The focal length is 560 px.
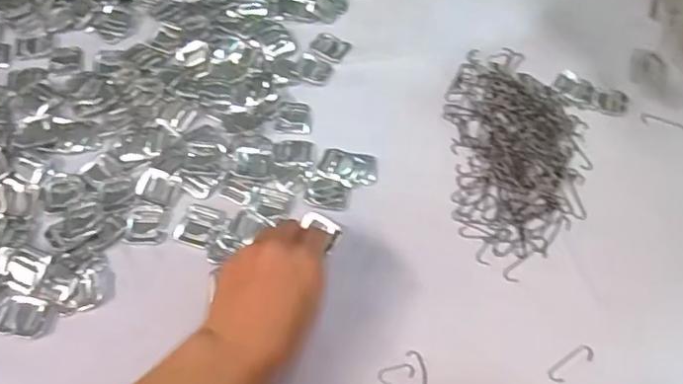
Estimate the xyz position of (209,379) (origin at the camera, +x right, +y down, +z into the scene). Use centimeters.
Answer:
(-7.0, 10.0, 29.1)

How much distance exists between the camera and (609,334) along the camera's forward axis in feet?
1.378

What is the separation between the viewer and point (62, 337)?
0.399m

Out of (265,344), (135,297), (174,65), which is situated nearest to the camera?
(265,344)

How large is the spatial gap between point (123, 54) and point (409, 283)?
354 mm

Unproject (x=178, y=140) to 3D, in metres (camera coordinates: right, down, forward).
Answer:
(-0.143, -0.044, 0.492)

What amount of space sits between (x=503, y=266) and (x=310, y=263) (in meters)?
0.178

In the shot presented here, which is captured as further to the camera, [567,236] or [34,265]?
[567,236]

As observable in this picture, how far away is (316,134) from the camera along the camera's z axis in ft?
1.681

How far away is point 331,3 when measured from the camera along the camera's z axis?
592mm

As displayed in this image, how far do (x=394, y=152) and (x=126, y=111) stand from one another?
243 mm

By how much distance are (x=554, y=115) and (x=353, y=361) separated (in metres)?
0.296

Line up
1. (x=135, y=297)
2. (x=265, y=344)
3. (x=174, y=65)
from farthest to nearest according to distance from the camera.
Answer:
1. (x=174, y=65)
2. (x=135, y=297)
3. (x=265, y=344)

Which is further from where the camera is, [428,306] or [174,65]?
[174,65]

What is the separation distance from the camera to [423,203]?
47.6 centimetres

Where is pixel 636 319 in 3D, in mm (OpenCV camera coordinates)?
(225, 98, 427)

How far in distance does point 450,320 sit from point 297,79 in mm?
267

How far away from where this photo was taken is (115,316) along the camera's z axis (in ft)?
1.336

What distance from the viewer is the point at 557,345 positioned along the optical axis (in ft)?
1.358

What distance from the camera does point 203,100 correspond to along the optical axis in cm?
51.5

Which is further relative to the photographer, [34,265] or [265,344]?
[34,265]

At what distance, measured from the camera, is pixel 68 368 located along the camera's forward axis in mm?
388

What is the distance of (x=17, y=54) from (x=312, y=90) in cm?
29.0
